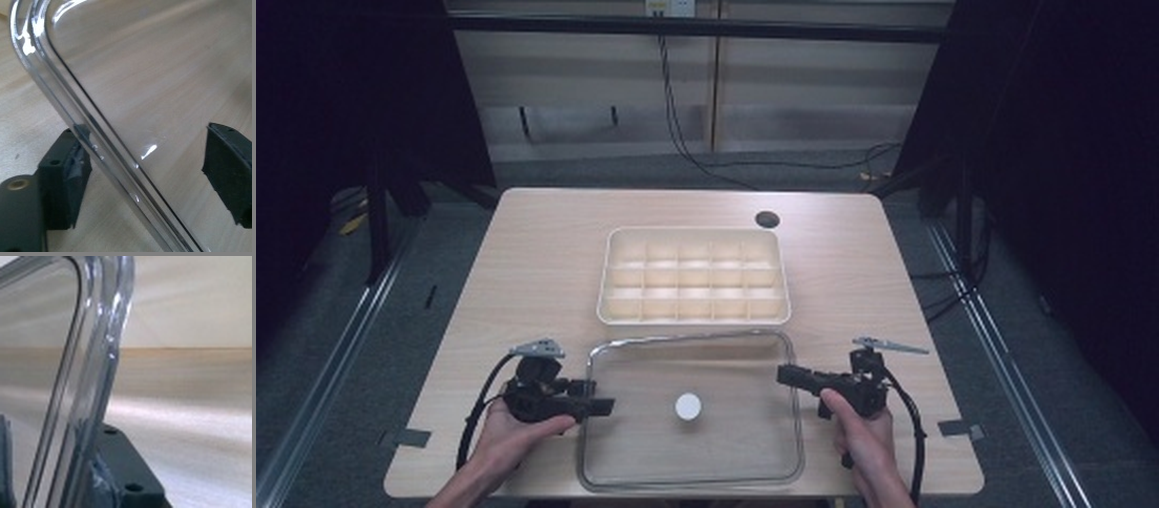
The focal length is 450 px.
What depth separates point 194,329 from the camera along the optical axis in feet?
0.590

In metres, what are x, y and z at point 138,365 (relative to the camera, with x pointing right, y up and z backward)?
(0.004, 0.007, -0.209)

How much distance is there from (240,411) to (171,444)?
25 mm

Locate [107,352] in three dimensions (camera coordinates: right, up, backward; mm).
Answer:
(-5, 6, -103)

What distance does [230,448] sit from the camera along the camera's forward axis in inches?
6.42

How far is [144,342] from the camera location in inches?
7.84

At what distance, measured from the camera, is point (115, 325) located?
4.23 inches

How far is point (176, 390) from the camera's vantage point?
0.622ft

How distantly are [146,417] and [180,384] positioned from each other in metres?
0.018

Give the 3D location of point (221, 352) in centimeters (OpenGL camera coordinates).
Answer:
(3.4, 1.0, -18.9)

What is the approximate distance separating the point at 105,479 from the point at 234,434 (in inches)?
3.58

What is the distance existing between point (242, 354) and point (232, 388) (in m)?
0.015

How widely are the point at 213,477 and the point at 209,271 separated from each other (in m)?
0.065

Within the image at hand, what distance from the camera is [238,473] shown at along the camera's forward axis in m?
0.156

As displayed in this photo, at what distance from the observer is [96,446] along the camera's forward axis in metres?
0.092

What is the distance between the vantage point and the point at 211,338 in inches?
7.13

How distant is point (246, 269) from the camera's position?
0.150m
